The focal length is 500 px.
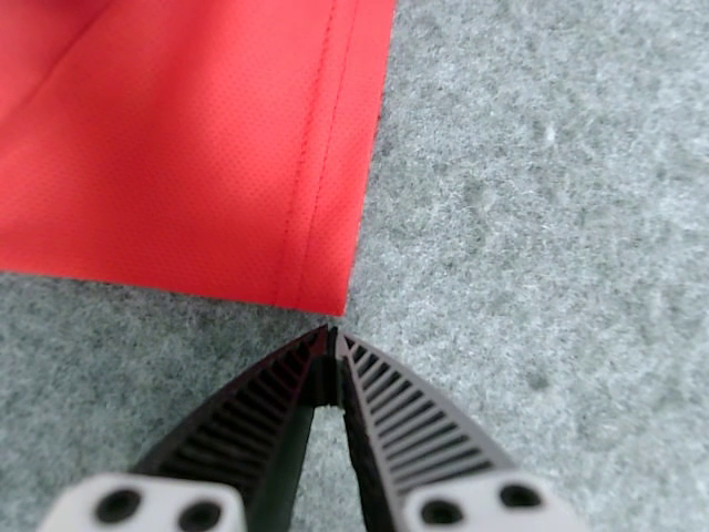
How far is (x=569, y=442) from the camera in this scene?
0.13 metres

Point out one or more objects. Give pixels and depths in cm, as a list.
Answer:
- red shirt (178, 145): 11.7 cm

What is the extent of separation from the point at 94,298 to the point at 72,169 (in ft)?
0.11

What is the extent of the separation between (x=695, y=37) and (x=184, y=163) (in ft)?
0.47

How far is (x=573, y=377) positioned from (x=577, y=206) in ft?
0.15

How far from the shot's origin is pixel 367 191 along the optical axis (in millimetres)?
132

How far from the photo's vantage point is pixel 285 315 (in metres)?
0.13

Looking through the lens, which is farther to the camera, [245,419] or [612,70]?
[612,70]

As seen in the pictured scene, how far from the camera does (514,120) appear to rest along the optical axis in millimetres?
135

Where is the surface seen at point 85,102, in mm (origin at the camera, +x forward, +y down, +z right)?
(114, -36, -59)

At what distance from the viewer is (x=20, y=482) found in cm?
12.2

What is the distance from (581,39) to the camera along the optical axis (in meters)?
0.14

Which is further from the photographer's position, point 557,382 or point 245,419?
point 557,382

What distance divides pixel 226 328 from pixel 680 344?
0.12 metres

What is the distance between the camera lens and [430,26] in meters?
0.14

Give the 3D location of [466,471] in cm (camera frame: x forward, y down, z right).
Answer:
(8.1, 3.4, 1.9)

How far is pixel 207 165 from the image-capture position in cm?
11.7
